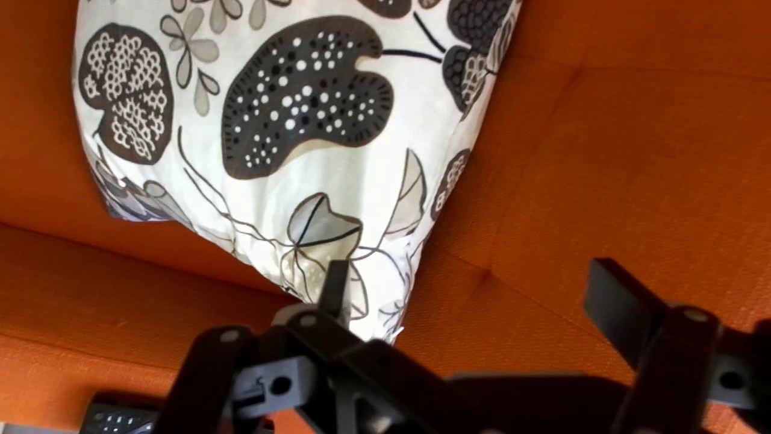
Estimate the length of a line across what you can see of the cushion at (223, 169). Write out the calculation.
True size: about 37.0 cm
Opposite edges: (91, 169), (462, 169)
Apparent size = 462 - 91 = 371 px
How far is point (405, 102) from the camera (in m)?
0.35
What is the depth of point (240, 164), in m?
0.37
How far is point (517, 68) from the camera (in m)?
0.39
